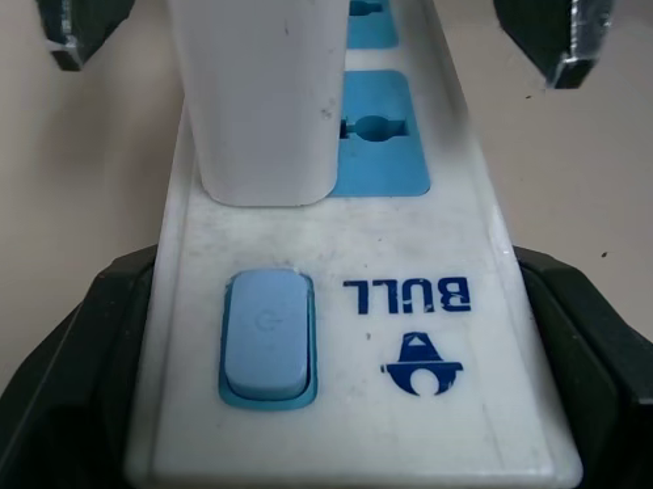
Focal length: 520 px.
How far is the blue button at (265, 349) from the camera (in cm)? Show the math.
Physical size: about 1.8 cm
Endpoints: (265, 270), (265, 400)
Size in the image = 400 - 270 = 130 px
Depth = focal length * physical size / size in the image = 520 * 1.8 / 130 = 7.2 cm
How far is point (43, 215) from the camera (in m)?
0.121
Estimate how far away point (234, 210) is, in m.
0.086
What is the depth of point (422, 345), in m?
0.071
